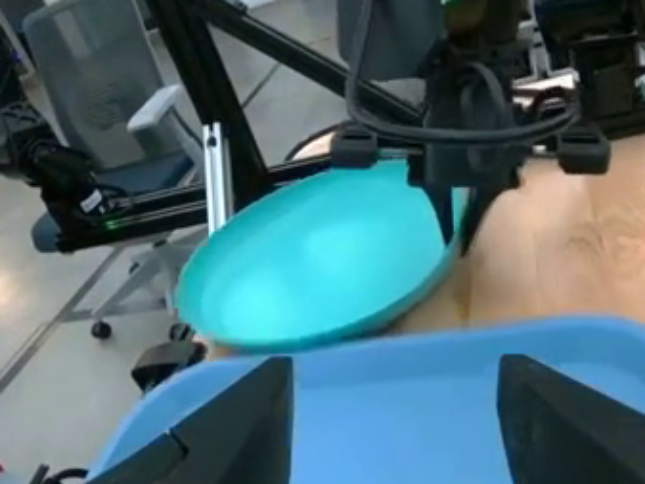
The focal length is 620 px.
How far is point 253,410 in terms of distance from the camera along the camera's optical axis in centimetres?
8.0

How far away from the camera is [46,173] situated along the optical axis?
721 millimetres

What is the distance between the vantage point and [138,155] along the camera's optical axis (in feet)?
7.042

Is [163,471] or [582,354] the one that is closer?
[163,471]

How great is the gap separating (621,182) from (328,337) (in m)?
0.271

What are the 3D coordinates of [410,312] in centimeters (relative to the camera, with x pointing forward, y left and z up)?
(44.5, -6.4, -5.2)

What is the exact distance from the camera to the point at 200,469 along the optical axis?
0.209 ft

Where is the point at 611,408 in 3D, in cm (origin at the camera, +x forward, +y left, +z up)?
(8.0, -3.8, -2.2)

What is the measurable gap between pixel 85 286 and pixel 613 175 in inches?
99.29

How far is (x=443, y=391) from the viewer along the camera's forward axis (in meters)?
0.371

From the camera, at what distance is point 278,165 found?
0.720 metres

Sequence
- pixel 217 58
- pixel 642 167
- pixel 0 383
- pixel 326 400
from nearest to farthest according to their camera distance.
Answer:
1. pixel 326 400
2. pixel 642 167
3. pixel 217 58
4. pixel 0 383

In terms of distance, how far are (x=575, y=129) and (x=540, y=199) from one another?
115 mm

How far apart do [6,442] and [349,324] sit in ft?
6.147

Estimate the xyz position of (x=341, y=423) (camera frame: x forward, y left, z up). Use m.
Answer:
(0.378, -0.012, -0.113)

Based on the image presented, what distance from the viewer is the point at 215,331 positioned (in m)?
0.482

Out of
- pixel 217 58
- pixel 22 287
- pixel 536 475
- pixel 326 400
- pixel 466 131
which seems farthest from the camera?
pixel 22 287

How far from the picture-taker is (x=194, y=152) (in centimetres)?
209.1

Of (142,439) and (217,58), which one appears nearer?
(142,439)

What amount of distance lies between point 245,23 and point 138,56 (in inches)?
65.79

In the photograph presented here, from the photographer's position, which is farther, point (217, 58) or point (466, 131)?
point (217, 58)

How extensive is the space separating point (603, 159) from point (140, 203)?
568mm

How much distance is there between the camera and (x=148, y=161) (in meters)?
2.117
